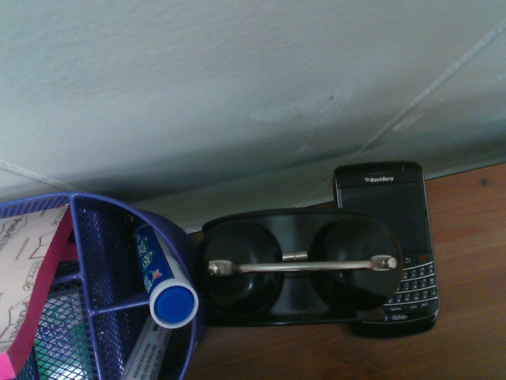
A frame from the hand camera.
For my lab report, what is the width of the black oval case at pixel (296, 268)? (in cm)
Maybe 5.1 cm.

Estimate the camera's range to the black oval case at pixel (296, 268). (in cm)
19.2 cm from the camera.

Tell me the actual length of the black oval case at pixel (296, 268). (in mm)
About 90 mm, I think.

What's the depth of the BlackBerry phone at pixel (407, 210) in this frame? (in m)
I'd estimate 0.304 m.

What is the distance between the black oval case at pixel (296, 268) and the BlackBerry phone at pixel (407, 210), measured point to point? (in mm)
I'd say 138 mm.

